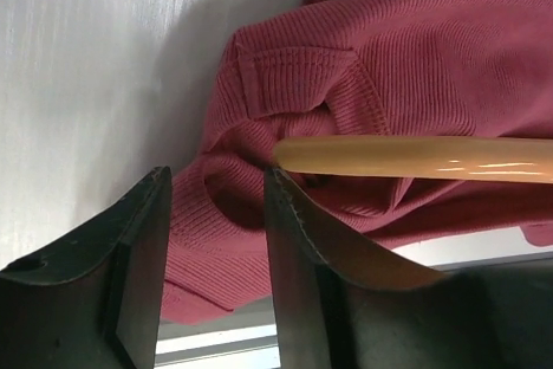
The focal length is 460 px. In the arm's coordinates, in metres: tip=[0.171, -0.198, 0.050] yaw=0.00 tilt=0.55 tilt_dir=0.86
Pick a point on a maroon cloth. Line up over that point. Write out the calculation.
Maroon cloth: pixel (441, 23)
Where the gripper would land: (205, 162)
Offset right in the picture ≈ 0.096 m
Offset up in the picture ≈ 0.038 m
Picture right, in the arm's axes = (cos(yaw), sin(yaw)) = (cos(0.00), sin(0.00)) = (1.000, 0.000)
Picture up, in the arm's axes = (-sin(yaw), cos(yaw)) = (0.000, 1.000)
Move = offset right × picture right + offset up × picture up = 0.096 × (1.000, 0.000) + 0.038 × (0.000, 1.000) = (0.096, 0.038) m
Target = tip + move = (0.171, -0.198) + (0.096, 0.038) = (0.267, -0.160) m
Distance to move = √(0.096² + 0.038²) = 0.103 m
Already lined up (within 0.02 m)? 0.103 ≥ 0.02, so no
